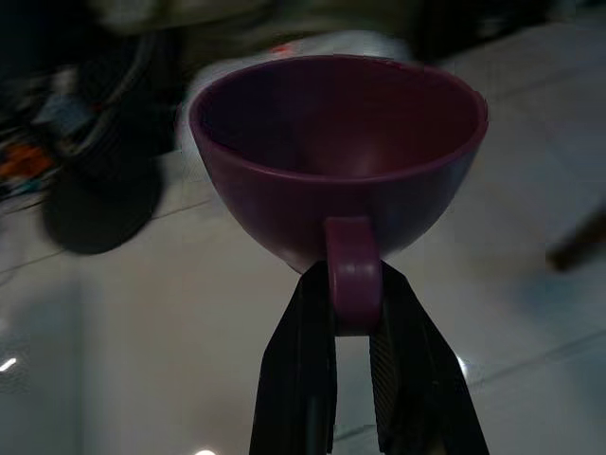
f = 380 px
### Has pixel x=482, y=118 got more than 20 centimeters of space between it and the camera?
No.

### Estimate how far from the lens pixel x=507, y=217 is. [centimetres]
85.1

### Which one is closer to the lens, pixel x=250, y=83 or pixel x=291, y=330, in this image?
pixel x=291, y=330

